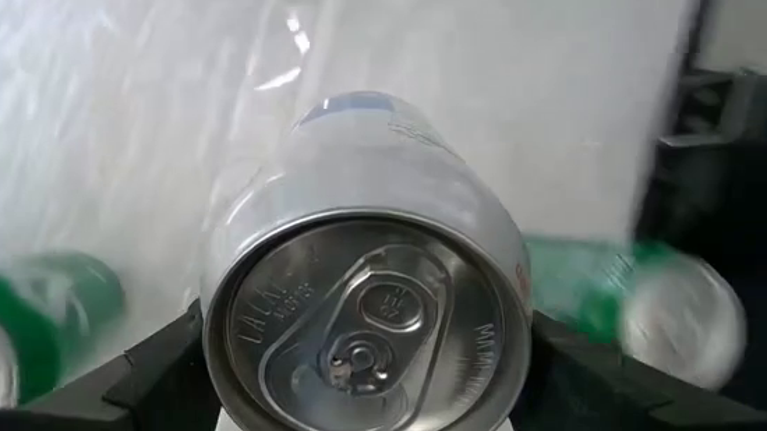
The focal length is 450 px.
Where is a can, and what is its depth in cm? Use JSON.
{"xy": [366, 295], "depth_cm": 7.7}
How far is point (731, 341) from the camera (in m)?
0.19
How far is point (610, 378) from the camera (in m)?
0.07
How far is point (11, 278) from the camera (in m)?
0.16
